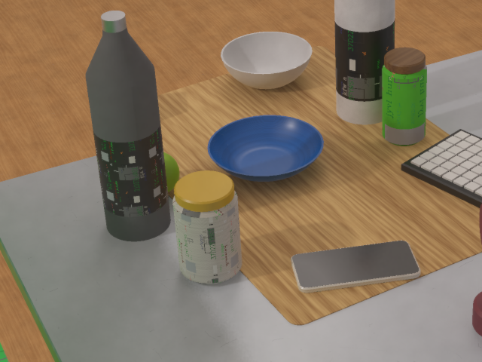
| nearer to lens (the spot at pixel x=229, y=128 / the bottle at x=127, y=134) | The bottle at x=127, y=134 |
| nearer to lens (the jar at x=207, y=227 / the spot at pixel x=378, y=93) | The jar at x=207, y=227 |
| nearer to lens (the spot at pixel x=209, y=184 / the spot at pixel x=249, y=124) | The spot at pixel x=209, y=184 |
